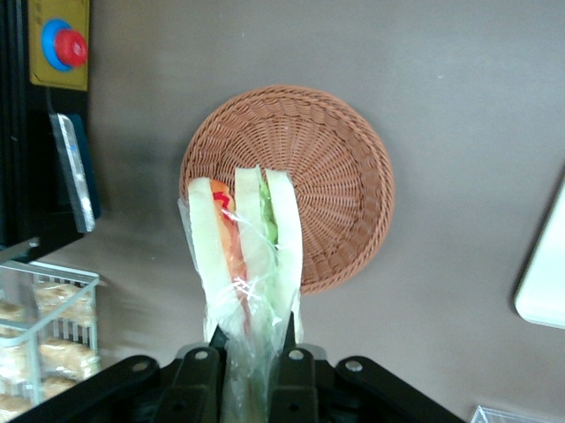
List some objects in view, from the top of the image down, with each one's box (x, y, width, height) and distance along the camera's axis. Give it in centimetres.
1. red emergency stop button: [54, 29, 34, 38], 41.3 cm
2. brown wicker basket: [180, 85, 214, 208], 48.3 cm
3. white wire basket: [0, 261, 100, 144], 51.3 cm
4. packaged bread: [34, 282, 61, 45], 56.5 cm
5. packaged bread: [40, 338, 60, 44], 59.8 cm

